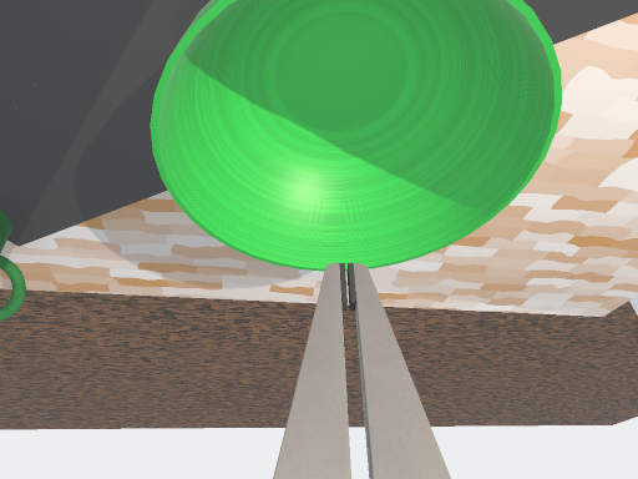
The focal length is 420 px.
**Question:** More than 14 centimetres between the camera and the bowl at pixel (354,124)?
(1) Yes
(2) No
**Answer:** (1) Yes

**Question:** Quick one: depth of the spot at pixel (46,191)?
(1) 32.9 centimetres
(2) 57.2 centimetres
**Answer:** (1) 32.9 centimetres

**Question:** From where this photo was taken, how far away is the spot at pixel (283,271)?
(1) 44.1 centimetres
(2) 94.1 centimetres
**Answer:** (1) 44.1 centimetres

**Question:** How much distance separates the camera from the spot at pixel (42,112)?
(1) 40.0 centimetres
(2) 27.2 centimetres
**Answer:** (2) 27.2 centimetres

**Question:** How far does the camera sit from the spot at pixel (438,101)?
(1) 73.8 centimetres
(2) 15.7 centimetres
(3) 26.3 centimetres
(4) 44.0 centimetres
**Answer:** (3) 26.3 centimetres

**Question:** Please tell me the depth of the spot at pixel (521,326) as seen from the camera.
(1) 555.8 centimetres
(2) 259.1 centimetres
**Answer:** (2) 259.1 centimetres

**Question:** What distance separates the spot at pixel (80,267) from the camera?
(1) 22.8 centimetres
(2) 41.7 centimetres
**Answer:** (2) 41.7 centimetres

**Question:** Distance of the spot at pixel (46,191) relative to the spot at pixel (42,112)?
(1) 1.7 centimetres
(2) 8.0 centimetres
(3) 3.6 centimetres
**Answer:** (2) 8.0 centimetres

